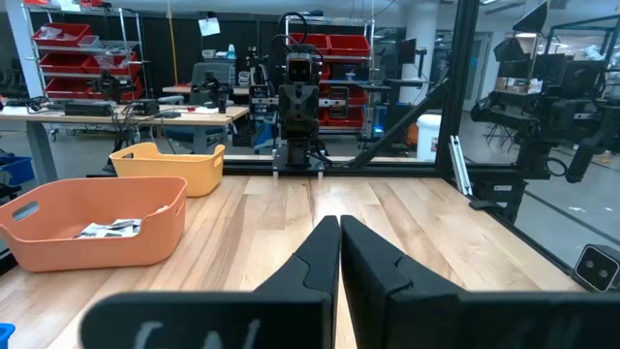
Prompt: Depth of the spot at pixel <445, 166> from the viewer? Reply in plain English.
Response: The camera is separated from the spot at pixel <445, 166> by 76.9 cm.

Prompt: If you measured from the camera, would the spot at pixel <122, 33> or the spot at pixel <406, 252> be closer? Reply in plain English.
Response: Of the spot at pixel <122, 33> and the spot at pixel <406, 252>, the shallower in depth is the spot at pixel <406, 252>.

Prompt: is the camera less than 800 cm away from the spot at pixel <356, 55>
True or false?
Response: true

